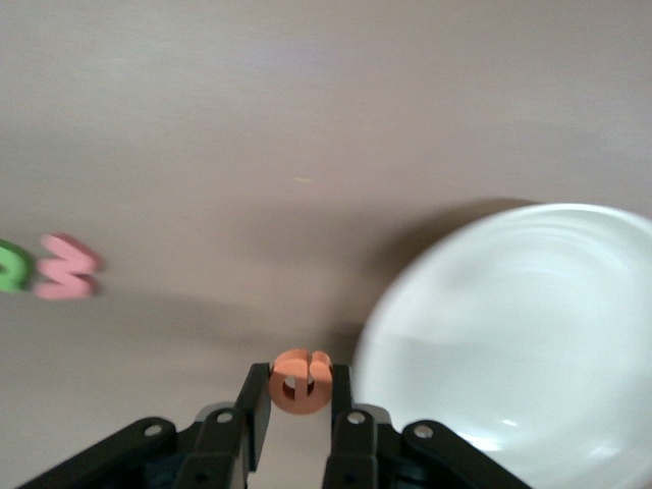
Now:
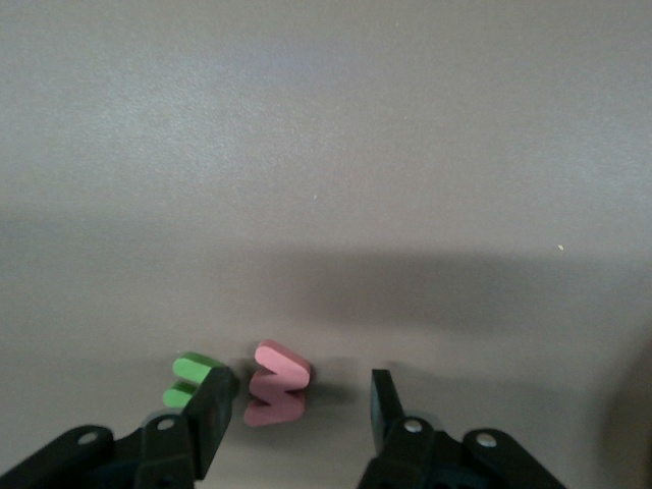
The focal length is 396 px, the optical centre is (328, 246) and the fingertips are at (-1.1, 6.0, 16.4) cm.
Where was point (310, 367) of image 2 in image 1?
[99, 258]
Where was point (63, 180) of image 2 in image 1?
out of view
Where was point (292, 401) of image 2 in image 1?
[80, 283]
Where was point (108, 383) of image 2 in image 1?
out of view
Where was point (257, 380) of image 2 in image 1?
[49, 263]
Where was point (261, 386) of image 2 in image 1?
[53, 269]
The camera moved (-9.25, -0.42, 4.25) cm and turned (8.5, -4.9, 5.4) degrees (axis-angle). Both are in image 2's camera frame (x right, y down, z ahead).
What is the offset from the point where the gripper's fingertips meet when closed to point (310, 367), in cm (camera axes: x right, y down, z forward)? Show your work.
Same point in image 1: (99, 258)
Lens distortion: small
Without the rotation = (99, 258) rotated by (-8.5, 4.9, -5.4) degrees = (143, 335)
Shift in x = 143 − 310 = -167 px
Pixels from centre = 143 − 328 = -185 px
Depth = (focal length × move right − pixels from centre × move ahead) / shift = (396 × (-9.25) − (-185) × 4.25) / (-167) = (-3663 − (-786.25)) / (-167) = -2876.75 / (-167) = 17.2 cm
Right of the camera = (x − centre x) × depth / focal length = (310 − 328) × 17.2 / 396 = -0.8 cm
Down from the camera = (y − centre y) × depth / focal length = (367 − 246) × 17.2 / 396 = 5.3 cm
Offset = (right, down, depth) − fingertips = (-0.8, 5.3, 17.2) − (-1.1, 6.0, 16.4) = (0.3, -0.7, 0.8) cm
Would closing now pinch that exact spot? maybe
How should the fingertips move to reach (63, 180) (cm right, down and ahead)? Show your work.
Same point in image 1: out of view, so can't triangulate
Depth by eye ≈ 16.3 cm
Right of the camera ≈ -11.1 cm
Down from the camera ≈ -2.7 cm
Offset = (right, down, depth) − fingertips = (-11.1, -2.7, 16.3) − (-1.1, 6.0, 16.4) = (-10.0, -8.7, -0.1) cm
Would closing now pinch that exact spot? no
